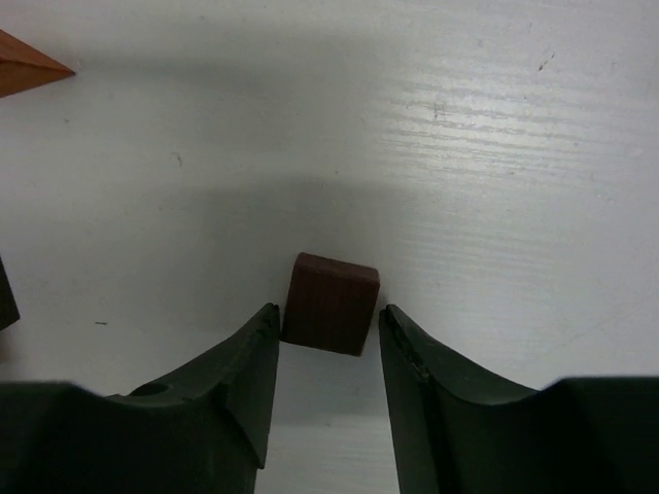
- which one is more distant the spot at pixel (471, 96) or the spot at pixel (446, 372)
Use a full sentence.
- When the spot at pixel (471, 96) and the spot at pixel (446, 372) are compared by camera distance, the farther is the spot at pixel (471, 96).
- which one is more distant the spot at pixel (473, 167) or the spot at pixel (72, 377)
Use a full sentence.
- When the spot at pixel (473, 167) and the spot at pixel (72, 377) are compared by camera distance, the farther is the spot at pixel (72, 377).
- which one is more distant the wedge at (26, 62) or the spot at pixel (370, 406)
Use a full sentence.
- When the wedge at (26, 62) and the spot at pixel (370, 406) are compared by camera distance, the farther is the spot at pixel (370, 406).
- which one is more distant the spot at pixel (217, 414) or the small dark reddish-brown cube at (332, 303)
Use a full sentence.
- When the spot at pixel (217, 414) and the small dark reddish-brown cube at (332, 303) are compared by camera distance, the farther is the small dark reddish-brown cube at (332, 303).
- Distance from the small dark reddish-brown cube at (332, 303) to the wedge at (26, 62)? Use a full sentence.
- Between the wedge at (26, 62) and the small dark reddish-brown cube at (332, 303), the distance is 115 mm.
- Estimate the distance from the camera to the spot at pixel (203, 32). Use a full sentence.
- The spot at pixel (203, 32) appears at a camera distance of 125 mm.
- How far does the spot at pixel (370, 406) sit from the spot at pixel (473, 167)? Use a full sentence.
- The estimated distance from the spot at pixel (370, 406) to the spot at pixel (473, 167) is 101 mm.
